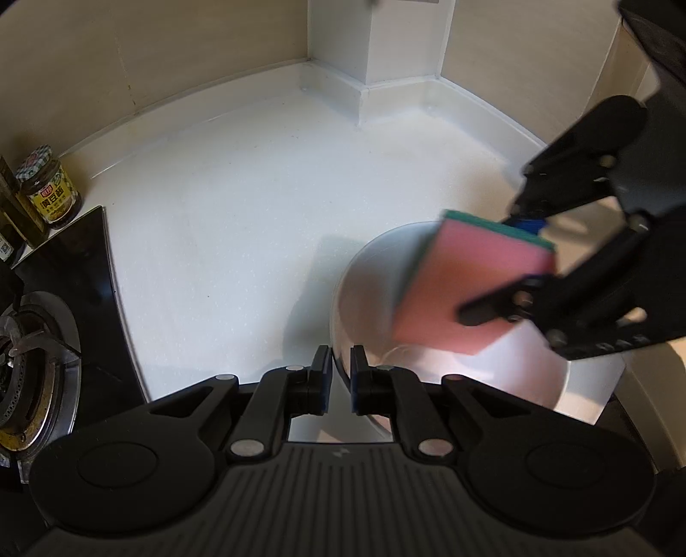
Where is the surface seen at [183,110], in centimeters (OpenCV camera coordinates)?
(-23.0, -24.5, 36.8)

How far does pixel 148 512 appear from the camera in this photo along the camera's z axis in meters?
0.037

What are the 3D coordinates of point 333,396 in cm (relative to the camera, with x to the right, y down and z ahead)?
(-0.8, 8.0, 21.3)

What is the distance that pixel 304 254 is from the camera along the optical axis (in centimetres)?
28.4

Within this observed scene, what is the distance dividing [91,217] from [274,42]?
0.355m

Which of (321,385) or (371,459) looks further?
(321,385)

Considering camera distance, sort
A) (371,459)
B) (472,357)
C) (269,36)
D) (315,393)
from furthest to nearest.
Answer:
(269,36), (472,357), (315,393), (371,459)

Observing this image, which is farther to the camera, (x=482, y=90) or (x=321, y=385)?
(x=482, y=90)

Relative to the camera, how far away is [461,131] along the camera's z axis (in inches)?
16.50

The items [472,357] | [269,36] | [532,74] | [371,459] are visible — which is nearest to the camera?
[371,459]

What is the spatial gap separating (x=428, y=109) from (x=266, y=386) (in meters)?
0.491

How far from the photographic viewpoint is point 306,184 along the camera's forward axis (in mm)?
334

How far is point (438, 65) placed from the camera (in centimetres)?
39.4

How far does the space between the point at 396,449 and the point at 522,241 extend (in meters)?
0.128

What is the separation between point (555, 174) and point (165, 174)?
0.403 meters

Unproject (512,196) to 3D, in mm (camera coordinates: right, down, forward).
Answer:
(207, -105, 347)

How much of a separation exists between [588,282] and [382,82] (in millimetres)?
389

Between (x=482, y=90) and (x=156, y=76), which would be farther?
(x=482, y=90)

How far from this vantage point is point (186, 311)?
0.247 meters

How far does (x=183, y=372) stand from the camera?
21.9 cm

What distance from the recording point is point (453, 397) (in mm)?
80

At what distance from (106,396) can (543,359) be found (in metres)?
0.321

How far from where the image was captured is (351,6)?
0.955 feet
